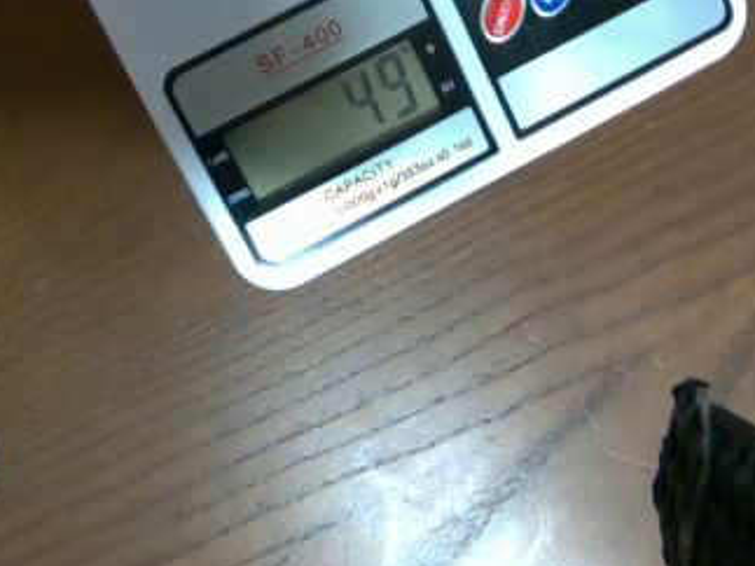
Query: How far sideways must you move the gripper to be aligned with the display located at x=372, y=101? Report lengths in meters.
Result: Right: 0.012 m
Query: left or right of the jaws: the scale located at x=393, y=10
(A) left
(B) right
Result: B
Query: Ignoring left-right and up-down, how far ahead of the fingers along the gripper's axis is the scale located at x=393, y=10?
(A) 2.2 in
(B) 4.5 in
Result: B
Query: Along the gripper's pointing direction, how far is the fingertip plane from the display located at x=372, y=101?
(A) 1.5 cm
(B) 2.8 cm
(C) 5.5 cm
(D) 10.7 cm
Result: D
